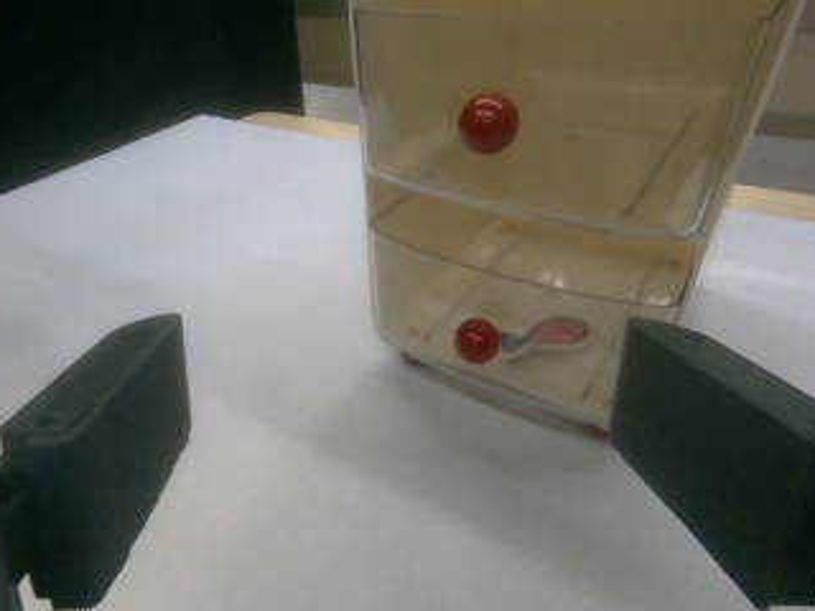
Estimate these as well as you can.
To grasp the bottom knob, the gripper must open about 0.6 inches.
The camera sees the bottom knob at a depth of 7.9 inches.
